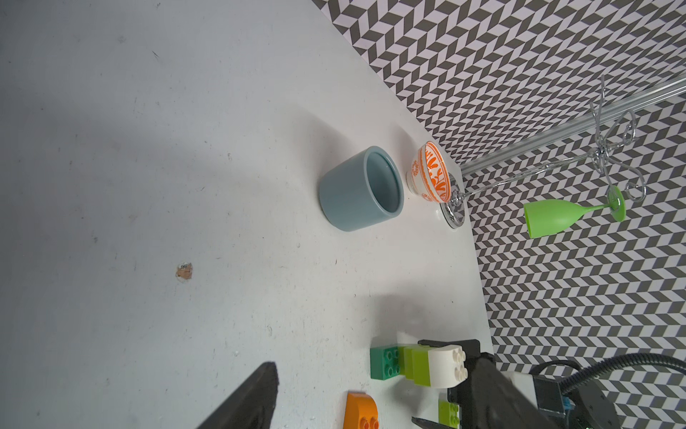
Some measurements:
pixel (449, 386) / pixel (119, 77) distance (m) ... 0.364
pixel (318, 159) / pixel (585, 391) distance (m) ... 0.403
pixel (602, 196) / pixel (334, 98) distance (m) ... 0.765
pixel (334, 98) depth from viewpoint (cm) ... 36.3
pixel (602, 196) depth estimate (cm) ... 65.9
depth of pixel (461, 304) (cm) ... 58.2
